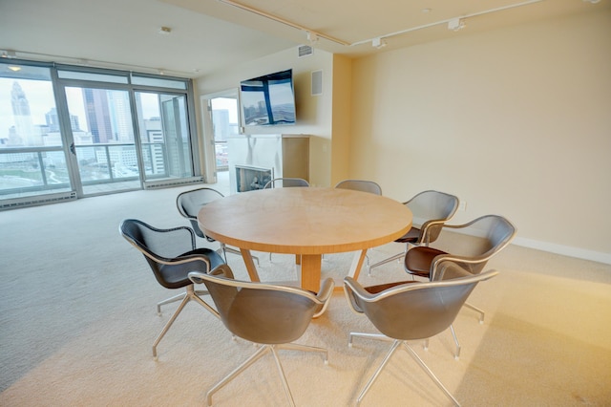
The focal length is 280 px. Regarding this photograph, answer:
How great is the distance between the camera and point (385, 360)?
1465mm

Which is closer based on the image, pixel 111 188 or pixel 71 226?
pixel 71 226

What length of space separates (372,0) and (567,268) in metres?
3.18

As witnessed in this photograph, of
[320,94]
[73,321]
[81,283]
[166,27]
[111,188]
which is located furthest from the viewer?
[111,188]

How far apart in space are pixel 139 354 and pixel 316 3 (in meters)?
3.06

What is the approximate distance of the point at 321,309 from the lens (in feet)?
4.30

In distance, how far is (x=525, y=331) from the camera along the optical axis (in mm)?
1922

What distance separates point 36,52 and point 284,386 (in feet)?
21.2

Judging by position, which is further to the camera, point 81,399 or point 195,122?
point 195,122

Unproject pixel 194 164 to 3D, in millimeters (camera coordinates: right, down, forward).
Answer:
(-2948, -1025, 7461)

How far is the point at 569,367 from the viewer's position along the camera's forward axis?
1.62 meters

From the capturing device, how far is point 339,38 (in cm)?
349

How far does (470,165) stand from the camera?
142 inches

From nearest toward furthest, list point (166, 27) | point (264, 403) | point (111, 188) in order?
point (264, 403), point (166, 27), point (111, 188)

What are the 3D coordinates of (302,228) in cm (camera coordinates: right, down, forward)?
(-2, 14, 158)

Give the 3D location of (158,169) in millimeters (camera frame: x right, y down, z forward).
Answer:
(-3646, -843, 7004)

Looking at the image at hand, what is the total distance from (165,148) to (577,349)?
306 inches

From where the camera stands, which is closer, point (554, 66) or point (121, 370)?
point (121, 370)

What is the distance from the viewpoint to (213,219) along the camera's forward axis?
175 cm

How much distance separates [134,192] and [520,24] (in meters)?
7.28

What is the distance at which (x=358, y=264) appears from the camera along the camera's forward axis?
6.79 ft

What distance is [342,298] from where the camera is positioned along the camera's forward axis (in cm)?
228

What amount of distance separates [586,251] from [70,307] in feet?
16.1
